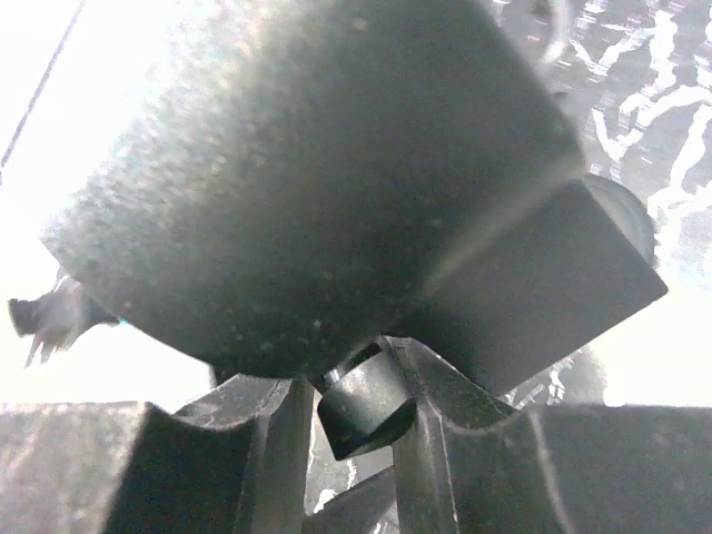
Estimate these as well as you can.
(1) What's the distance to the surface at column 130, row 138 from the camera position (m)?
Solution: The surface at column 130, row 138 sits about 0.062m away.
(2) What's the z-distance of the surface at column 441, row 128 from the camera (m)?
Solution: Around 0.063m.
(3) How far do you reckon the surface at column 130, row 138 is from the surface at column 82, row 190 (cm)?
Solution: Somewhere around 1.2cm.
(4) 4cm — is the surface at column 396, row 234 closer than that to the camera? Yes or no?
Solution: no
